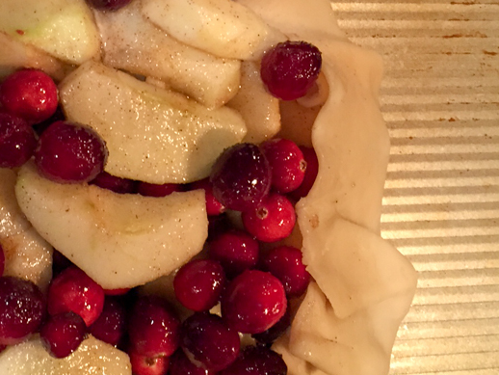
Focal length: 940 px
A gripper closing on the cranberry seen at (70, 152) needs an opening of about 0.017 m.
From the fruit filling seen at (93, 217) to the cranberry seen at (70, 152) it is 0.022 m.
The distance between the lens and the cranberry seen at (70, 152) is 0.269 m.
